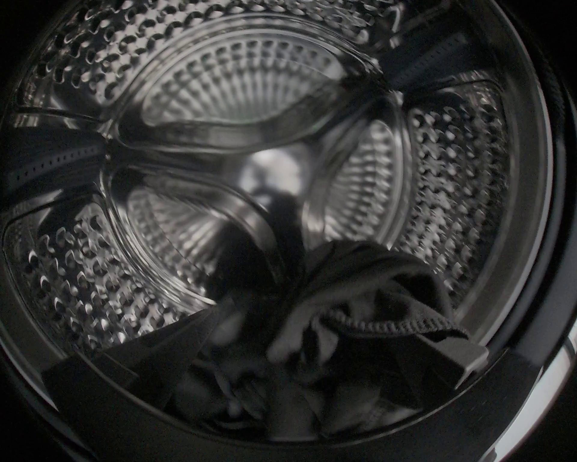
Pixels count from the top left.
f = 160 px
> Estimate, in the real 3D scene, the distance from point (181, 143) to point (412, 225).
Best guess: 0.375 m.
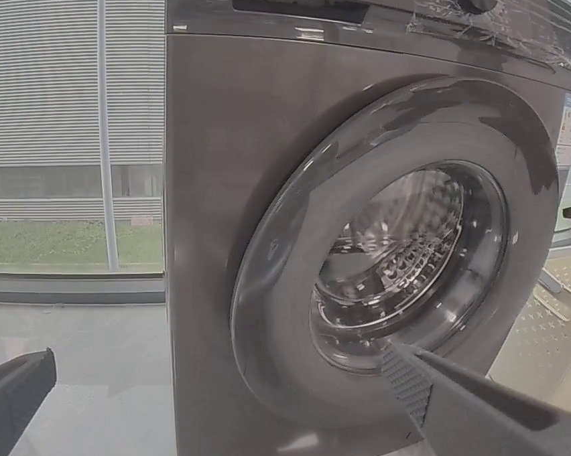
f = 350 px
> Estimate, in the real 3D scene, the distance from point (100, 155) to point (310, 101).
Best guess: 0.760 m.
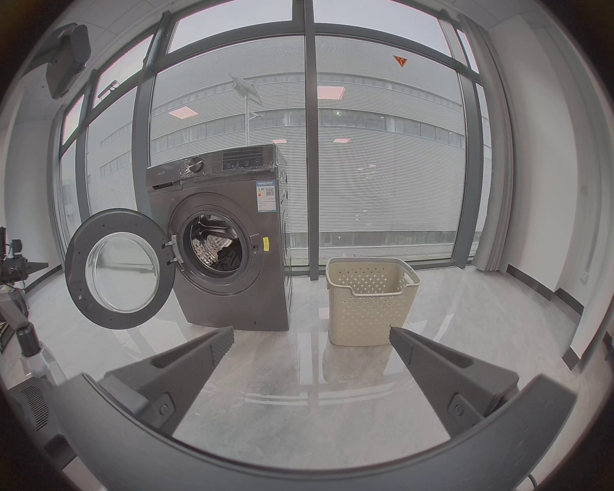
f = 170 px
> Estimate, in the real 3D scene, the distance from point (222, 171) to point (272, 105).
Best guess: 0.866 m.
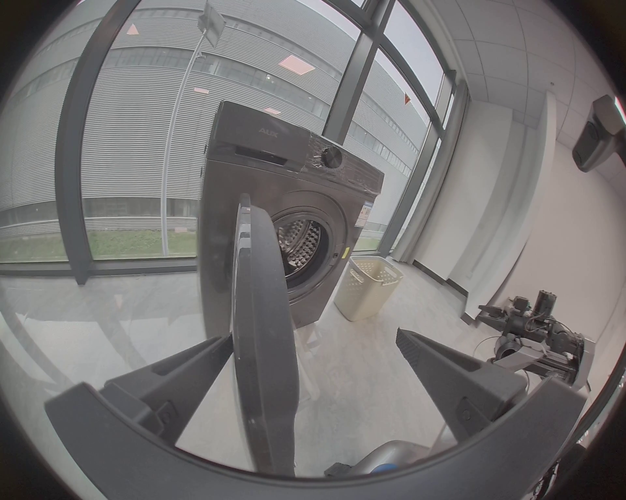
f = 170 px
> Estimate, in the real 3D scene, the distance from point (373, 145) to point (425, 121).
Best guess: 1.081 m.
